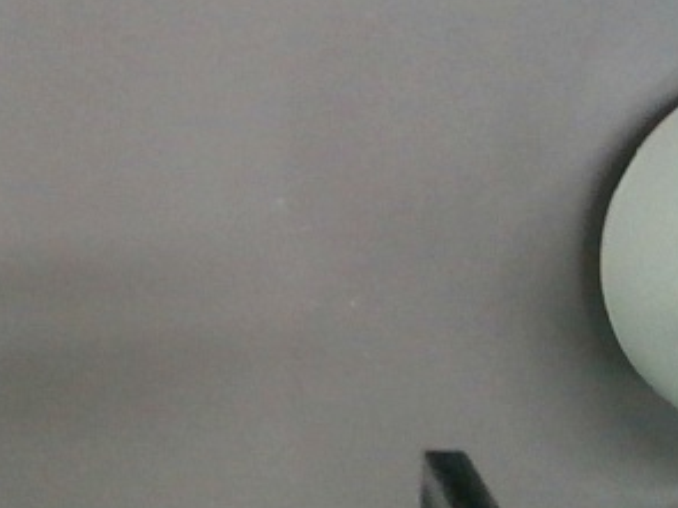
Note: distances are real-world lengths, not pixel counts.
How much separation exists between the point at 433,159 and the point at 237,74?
0.454 feet

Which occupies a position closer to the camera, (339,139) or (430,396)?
(339,139)

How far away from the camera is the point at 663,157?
22.51 inches

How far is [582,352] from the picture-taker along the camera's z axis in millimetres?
643

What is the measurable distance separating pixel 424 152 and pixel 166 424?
253mm

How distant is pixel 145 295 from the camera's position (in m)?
0.59

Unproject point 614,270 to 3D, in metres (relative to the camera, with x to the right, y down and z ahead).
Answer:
(0.172, 0.009, 0.597)

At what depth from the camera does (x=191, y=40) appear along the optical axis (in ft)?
1.79

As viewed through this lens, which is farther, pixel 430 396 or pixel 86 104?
pixel 430 396

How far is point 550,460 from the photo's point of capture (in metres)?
0.66

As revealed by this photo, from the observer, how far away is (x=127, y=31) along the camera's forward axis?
1.762 ft

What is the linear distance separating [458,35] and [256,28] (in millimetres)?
128

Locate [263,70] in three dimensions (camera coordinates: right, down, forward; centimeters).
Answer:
(-4.8, -11.6, 55.7)

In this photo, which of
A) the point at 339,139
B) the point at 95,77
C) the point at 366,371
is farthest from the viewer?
the point at 366,371

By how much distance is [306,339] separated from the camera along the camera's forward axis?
0.61m

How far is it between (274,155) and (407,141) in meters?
0.09

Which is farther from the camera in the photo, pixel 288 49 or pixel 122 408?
pixel 122 408

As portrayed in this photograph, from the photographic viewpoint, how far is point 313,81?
1.850 feet

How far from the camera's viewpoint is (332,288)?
60.4cm

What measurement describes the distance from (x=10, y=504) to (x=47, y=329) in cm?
13.4

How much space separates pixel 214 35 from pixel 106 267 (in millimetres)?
168

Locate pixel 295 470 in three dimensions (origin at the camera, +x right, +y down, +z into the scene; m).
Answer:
(-0.032, 0.150, 0.638)

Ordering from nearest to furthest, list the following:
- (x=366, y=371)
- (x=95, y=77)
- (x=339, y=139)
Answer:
(x=95, y=77)
(x=339, y=139)
(x=366, y=371)
